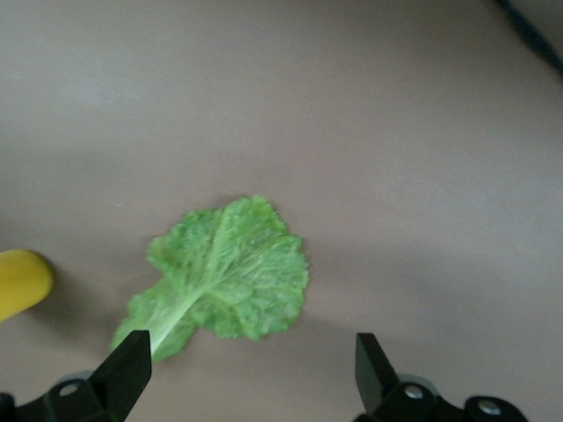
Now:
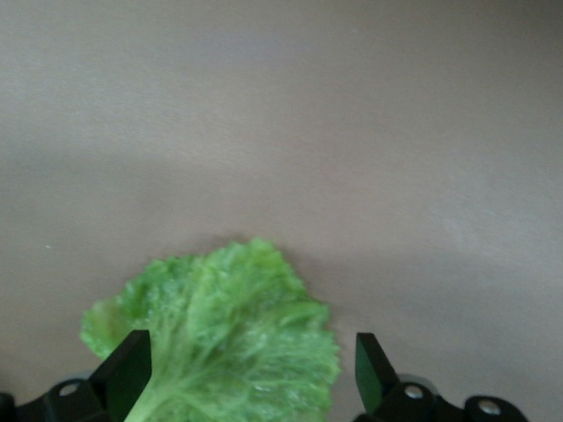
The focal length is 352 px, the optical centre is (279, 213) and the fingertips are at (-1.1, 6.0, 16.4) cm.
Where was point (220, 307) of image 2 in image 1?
[234, 237]
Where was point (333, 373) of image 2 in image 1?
[305, 281]
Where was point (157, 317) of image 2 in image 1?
[192, 248]
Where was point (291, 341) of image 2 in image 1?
[278, 260]
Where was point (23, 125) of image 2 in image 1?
[98, 125]
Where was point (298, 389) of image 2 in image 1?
[283, 291]
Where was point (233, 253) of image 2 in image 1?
[242, 203]
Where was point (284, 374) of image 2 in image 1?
[274, 281]
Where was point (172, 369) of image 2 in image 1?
[205, 277]
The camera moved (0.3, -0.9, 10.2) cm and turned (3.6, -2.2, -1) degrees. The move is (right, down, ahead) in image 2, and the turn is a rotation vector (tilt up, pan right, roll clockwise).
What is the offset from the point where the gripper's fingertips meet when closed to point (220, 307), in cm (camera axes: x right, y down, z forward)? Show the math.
Same point in image 1: (234, 237)
Lens distortion: small
Corrected for the turn = (234, 237) rotated by (-3.6, 2.2, 1) degrees = (247, 259)
Parallax in y = 259 − 307 = -48 px
Pixels from centre = 259 − 213 = 46 px
Depth = (focal length × move down − pixels from centre × move ahead) / parallax = (352 × (-0.9) − 46 × 10.2) / (-48) = (-316.8 − 469.2) / (-48) = -786 / (-48) = 16.4 cm
Right of the camera = (x − centre x) × depth / focal length = (220 − 279) × 16.4 / 352 = -2.7 cm
Down from the camera = (y − centre y) × depth / focal length = (307 − 213) × 16.4 / 352 = 4.4 cm
From the fingertips = (right, down, depth) − fingertips = (-2.7, 4.4, 16.4) − (-1.1, 6.0, 16.4) = (-1.6, -1.6, 0.0) cm
Between the fingers? maybe
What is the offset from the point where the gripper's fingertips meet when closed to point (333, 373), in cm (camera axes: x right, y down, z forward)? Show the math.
Same point in image 1: (305, 281)
Lens distortion: small
Corrected for the turn = (305, 281) rotated by (-3.6, 2.2, 1) degrees = (318, 305)
Parallax in y = 305 − 373 = -68 px
Pixels from centre = 305 − 213 = 92 px
Depth = (focal length × move down − pixels from centre × move ahead) / parallax = (352 × (-0.9) − 92 × 10.2) / (-68) = (-316.8 − 938.4) / (-68) = -1255.2 / (-68) = 18.5 cm
Right of the camera = (x − centre x) × depth / focal length = (333 − 279) × 18.5 / 352 = 2.8 cm
Down from the camera = (y − centre y) × depth / focal length = (373 − 213) × 18.5 / 352 = 8.4 cm
From the fingertips = (right, down, depth) − fingertips = (2.8, 8.4, 18.5) − (-1.1, 6.0, 16.4) = (3.9, 2.4, 2.1) cm
Between the fingers? no
